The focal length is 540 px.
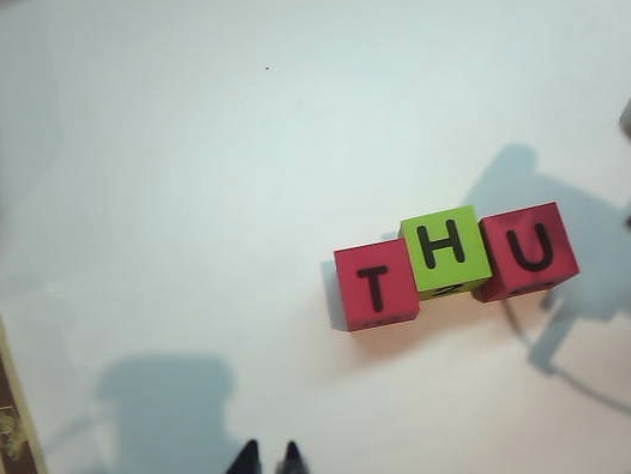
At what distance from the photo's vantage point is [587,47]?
45.0cm

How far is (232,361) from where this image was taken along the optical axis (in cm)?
40.8

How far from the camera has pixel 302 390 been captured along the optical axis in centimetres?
39.8

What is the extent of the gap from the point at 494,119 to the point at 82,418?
39.4 centimetres

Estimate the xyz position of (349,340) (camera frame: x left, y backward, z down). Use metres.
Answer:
(-0.026, -0.404, 0.077)

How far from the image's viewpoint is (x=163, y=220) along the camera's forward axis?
44.6cm

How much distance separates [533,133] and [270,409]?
11.64 inches

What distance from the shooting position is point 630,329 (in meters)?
0.386

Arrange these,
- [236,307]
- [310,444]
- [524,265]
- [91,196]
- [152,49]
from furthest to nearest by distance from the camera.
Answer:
1. [152,49]
2. [91,196]
3. [236,307]
4. [310,444]
5. [524,265]

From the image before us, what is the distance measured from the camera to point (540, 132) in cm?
43.3

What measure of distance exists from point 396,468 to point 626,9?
1.358 ft

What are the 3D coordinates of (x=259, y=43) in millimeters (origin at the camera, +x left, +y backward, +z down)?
(49, -483, -170)

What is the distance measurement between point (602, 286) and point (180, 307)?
0.317 metres

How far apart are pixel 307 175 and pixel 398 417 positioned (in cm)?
19.9

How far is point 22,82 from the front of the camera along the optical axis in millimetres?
497

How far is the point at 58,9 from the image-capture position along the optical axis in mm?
516

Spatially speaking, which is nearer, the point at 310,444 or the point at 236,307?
the point at 310,444

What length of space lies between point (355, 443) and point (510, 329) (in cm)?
13.9

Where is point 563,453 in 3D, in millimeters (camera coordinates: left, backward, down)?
(-169, -369, 147)

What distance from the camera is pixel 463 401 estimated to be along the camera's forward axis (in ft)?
1.261

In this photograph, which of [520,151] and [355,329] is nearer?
[355,329]

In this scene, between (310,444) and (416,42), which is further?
(416,42)

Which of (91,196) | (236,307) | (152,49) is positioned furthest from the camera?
(152,49)
